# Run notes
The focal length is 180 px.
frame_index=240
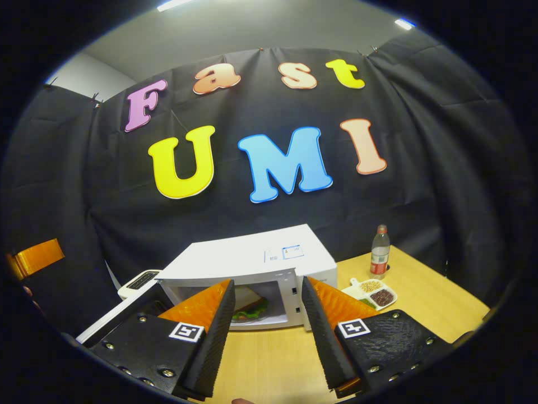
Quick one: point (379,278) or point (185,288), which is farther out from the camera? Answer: It's point (379,278).
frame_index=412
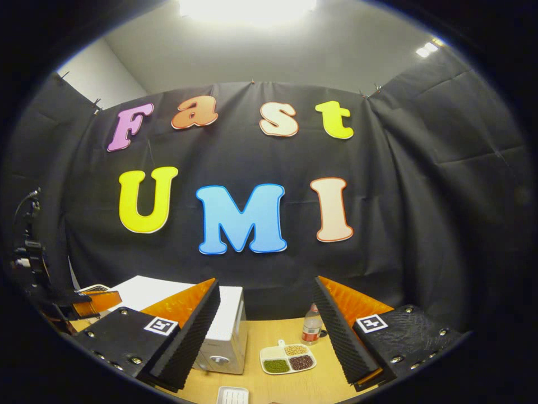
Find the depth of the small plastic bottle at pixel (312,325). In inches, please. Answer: 15.8 inches from the camera.
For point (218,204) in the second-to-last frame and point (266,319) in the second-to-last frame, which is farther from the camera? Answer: Point (218,204) in the second-to-last frame is deeper.
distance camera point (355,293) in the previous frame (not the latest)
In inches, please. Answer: Around 17.7 inches.
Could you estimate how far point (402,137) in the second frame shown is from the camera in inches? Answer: Point (402,137) in the second frame shown sits about 24.0 inches away.
